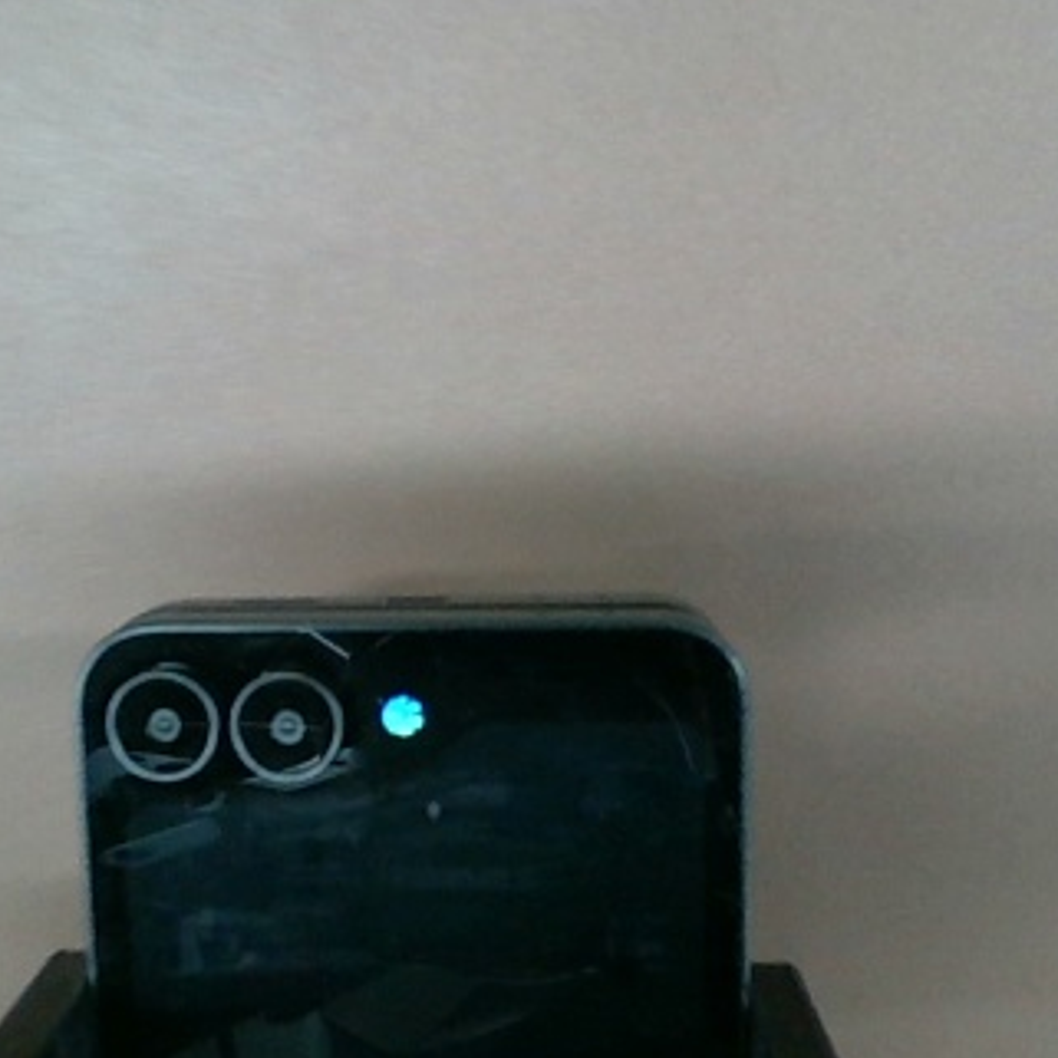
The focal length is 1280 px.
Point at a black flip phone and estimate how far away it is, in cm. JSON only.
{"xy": [416, 842], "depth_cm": 13.4}
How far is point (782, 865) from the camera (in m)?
0.219
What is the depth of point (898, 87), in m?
0.202
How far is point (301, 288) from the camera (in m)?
0.198
